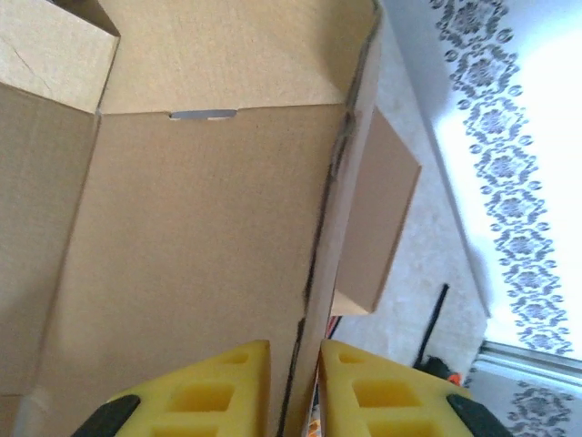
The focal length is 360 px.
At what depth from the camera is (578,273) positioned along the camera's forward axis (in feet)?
1.499

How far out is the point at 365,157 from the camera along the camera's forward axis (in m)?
0.285

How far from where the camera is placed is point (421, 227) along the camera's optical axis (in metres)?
0.441

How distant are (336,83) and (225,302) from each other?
0.281ft

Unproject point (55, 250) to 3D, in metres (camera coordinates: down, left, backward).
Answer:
(0.014, 0.119, -0.179)

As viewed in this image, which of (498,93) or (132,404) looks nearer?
(132,404)

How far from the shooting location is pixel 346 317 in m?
0.346

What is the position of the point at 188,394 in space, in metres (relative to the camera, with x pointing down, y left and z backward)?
(0.033, 0.020, -0.069)

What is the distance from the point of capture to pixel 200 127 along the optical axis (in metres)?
0.149

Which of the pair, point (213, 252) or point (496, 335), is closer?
point (213, 252)

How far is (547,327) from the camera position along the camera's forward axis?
1.726 ft

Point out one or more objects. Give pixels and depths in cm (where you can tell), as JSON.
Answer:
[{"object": "box floor", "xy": [200, 228], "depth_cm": 14.0}, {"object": "raised side wall", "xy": [327, 228]}]

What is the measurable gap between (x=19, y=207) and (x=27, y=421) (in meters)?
0.104

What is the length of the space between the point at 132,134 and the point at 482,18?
384mm

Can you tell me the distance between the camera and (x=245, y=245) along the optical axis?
0.130 meters

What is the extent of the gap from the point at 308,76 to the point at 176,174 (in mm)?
68

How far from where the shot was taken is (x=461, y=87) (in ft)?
1.383

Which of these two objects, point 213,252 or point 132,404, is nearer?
point 132,404
